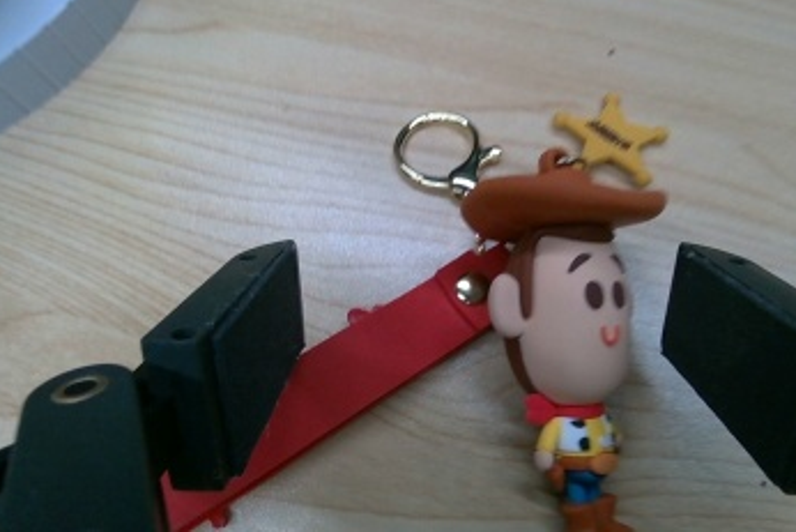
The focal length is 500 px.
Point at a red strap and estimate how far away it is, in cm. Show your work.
Position in the image: (378, 353)
Endpoints: (310, 351), (355, 413)
Apparent size = √((355 - 310)² + (413 - 351)²) = 77 px
Physical size ≈ 1.5 cm
Distance from the camera = focal length × physical size / apparent size = 500 × 1.5 / 77 = 9.7 cm
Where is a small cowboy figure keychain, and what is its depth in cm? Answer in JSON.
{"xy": [553, 213], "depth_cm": 9.1}
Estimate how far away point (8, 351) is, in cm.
11.5
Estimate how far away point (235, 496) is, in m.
0.098
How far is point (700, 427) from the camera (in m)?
0.105
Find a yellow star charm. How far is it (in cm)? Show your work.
Position in the image: (615, 139)
Endpoints: (555, 113), (643, 146)
Apparent size = √((643 - 555)² + (146 - 113)²) = 94 px
Physical size ≈ 2.5 cm
Distance from the camera = focal length × physical size / apparent size = 500 × 2.5 / 94 = 13.3 cm
